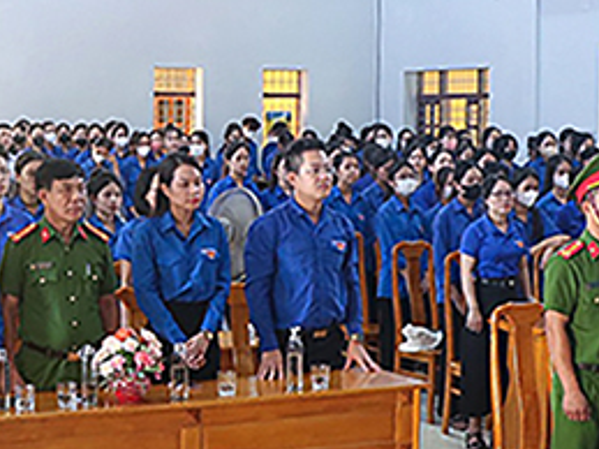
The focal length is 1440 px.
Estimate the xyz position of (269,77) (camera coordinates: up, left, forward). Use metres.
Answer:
(1.86, 0.39, 18.30)

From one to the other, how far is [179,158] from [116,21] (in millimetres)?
10466

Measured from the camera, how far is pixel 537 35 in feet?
53.8

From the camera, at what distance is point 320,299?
6393mm

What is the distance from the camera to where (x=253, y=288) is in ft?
20.9

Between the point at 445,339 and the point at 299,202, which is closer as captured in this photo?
the point at 299,202

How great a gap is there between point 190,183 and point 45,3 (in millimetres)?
10918

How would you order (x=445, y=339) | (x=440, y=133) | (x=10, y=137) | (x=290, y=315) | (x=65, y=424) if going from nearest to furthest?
(x=65, y=424) → (x=290, y=315) → (x=445, y=339) → (x=10, y=137) → (x=440, y=133)

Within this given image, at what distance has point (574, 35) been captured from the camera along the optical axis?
15987 mm

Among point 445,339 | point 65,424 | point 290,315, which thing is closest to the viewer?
point 65,424

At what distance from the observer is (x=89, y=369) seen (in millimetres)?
5549

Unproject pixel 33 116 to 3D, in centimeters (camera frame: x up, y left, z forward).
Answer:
(127, 313, 1672)

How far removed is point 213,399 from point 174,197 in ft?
3.79

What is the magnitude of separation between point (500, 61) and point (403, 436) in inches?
444

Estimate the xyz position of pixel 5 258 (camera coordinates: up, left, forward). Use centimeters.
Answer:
(-14, 120, 579)

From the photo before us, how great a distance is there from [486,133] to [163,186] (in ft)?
30.5

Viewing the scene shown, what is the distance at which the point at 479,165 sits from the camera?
982 centimetres

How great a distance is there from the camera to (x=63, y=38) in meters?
16.9

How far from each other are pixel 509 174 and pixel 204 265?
2500 millimetres

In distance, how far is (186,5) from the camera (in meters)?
17.6

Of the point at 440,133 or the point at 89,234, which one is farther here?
the point at 440,133

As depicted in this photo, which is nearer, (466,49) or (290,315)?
(290,315)

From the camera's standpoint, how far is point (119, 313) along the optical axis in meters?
6.16
